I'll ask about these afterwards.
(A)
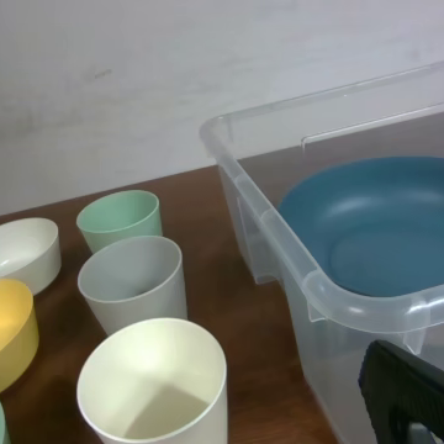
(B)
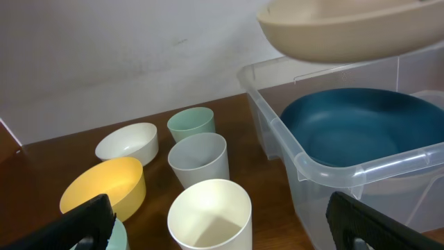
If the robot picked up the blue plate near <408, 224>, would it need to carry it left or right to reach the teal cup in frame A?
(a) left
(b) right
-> a
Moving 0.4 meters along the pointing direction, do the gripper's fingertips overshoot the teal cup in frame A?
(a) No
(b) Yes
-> b
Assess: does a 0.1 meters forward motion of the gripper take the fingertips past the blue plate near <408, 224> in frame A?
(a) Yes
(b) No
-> b
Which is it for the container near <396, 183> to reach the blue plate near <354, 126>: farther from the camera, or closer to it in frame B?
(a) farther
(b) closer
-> a
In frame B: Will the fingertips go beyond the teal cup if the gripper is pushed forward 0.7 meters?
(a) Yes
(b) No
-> a
